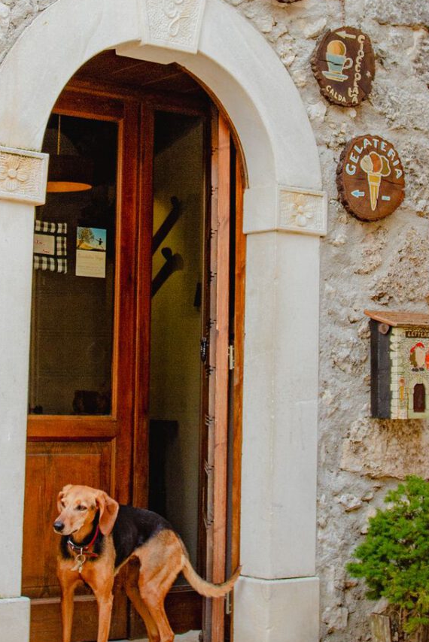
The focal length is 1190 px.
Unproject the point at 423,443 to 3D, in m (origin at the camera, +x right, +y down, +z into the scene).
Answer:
(0.85, 0.50, 5.06)

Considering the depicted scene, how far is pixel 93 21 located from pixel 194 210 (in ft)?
5.06

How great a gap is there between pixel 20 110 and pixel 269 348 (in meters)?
1.38

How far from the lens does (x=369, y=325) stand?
16.1ft

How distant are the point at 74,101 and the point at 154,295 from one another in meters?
1.07

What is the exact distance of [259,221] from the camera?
4.69 metres

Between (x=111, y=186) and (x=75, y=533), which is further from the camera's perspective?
(x=111, y=186)

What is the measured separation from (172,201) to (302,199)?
1.10 metres

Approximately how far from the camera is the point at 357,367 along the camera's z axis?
487 cm

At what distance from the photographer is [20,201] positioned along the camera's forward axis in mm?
3961

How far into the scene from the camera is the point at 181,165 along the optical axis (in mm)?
5593

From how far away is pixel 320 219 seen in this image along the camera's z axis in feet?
15.6

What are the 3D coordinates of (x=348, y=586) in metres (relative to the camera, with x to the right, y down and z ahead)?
(0.52, 1.03, 4.82)

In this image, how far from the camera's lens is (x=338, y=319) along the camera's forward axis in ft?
15.9

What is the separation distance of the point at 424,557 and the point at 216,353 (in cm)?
109

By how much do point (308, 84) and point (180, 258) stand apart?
1235 millimetres

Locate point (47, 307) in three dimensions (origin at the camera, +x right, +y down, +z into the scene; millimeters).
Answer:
(-737, -60, 5220)

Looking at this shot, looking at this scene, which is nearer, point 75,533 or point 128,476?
point 75,533

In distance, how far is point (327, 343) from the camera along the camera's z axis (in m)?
4.79

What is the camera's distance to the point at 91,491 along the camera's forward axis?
4.27m
